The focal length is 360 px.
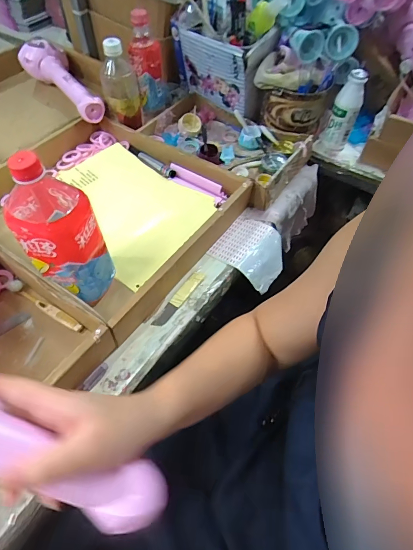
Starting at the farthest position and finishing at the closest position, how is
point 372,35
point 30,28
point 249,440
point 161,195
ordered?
1. point 30,28
2. point 372,35
3. point 161,195
4. point 249,440

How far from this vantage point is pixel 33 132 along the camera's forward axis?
74.5 centimetres

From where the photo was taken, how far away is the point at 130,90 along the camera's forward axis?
698 mm

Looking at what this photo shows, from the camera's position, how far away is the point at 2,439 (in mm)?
245

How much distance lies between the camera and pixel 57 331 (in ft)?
1.593

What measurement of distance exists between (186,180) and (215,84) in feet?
0.777

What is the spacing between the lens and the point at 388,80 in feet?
2.511

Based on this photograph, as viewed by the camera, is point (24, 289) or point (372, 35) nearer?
point (24, 289)

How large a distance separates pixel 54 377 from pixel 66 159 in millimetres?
465

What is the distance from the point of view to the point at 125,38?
2.516ft

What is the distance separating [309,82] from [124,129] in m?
0.360

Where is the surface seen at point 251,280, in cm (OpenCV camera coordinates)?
(7.3, 0.9, 57.9)

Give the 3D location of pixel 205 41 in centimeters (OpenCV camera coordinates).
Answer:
(-0.2, -43.8, 67.3)

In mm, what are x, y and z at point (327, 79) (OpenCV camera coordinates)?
(224, -363, 666)

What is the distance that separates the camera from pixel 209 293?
0.543 m

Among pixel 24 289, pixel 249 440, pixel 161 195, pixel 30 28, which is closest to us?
pixel 249 440

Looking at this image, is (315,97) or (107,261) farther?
(315,97)

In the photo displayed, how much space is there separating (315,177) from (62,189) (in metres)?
0.503

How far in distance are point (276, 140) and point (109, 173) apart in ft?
1.140

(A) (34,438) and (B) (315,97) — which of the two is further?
(B) (315,97)

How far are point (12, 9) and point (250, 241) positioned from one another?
0.971 meters

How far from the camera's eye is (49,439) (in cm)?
25.5

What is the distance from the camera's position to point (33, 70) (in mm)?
813
